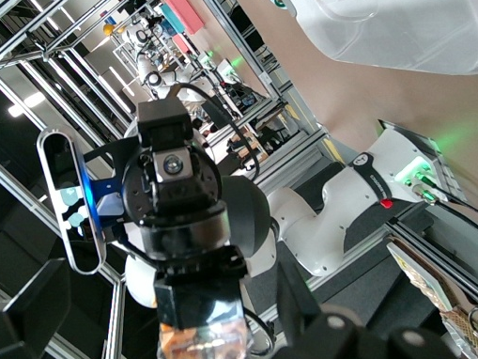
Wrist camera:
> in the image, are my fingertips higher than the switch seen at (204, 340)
yes
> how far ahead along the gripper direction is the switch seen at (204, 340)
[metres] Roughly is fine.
~0.10 metres
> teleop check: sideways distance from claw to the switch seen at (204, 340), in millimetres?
right: 15 millimetres
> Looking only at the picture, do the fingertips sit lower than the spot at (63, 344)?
no
